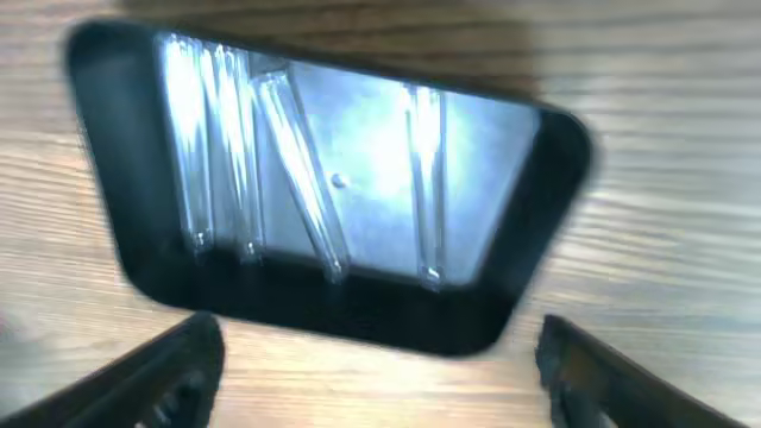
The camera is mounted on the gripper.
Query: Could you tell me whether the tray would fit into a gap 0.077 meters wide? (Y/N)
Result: N
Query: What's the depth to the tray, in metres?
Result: 0.205
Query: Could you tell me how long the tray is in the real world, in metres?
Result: 0.185
